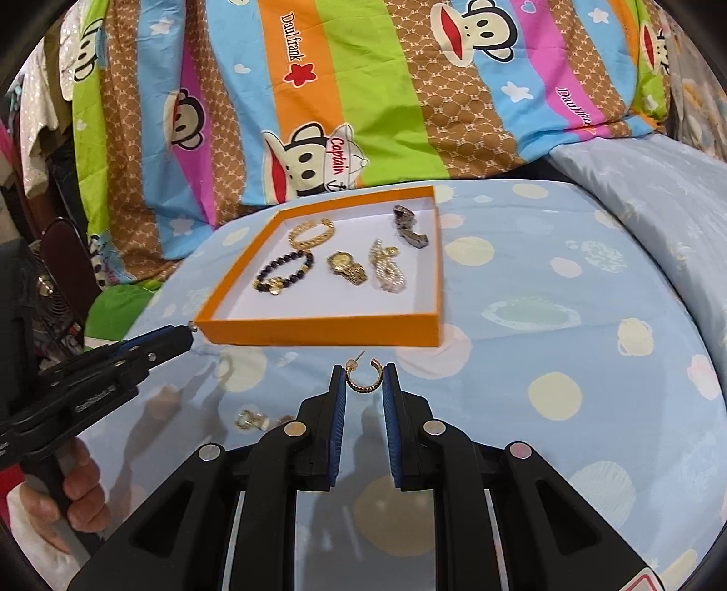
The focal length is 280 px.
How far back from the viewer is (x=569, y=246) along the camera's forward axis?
212 mm

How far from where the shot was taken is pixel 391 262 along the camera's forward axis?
242 mm

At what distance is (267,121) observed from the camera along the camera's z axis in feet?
1.471

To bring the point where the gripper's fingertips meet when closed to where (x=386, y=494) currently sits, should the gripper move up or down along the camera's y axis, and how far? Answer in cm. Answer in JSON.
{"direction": "down", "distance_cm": 5.9}

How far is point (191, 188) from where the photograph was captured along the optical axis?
563mm

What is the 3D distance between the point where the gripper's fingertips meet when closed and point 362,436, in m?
0.041

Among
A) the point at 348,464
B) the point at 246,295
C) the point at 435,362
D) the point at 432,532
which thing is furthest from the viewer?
the point at 246,295

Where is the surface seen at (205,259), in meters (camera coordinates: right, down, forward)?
(-0.256, -0.074, 0.395)

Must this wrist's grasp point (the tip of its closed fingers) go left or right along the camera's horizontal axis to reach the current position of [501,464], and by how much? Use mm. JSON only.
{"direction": "right", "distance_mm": 35}

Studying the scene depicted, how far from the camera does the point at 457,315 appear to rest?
0.634ft

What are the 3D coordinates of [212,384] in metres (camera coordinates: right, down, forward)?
(-0.128, 0.066, 0.204)

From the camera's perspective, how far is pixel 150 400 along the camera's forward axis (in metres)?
0.206

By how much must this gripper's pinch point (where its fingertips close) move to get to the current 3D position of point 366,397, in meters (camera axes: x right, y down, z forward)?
(0.000, 0.019, 0.037)

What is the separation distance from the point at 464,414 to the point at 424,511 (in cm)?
5.8

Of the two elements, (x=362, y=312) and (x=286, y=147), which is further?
(x=286, y=147)

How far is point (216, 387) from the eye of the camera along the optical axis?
20.1 cm

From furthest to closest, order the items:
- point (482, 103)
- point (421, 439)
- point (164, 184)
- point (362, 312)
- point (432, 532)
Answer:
point (164, 184) > point (482, 103) > point (362, 312) > point (432, 532) > point (421, 439)

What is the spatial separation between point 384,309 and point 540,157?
0.389 metres

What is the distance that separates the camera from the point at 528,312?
0.177 meters

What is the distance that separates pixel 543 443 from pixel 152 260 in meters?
0.768

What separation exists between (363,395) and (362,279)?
11.2cm

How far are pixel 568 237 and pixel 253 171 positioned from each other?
1.882 feet

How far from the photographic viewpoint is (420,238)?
0.258m

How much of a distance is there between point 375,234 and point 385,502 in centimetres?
25.6

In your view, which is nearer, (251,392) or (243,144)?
(251,392)

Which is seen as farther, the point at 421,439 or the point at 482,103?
the point at 482,103

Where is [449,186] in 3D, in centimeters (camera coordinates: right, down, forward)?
(11.9, -16.8, 35.8)
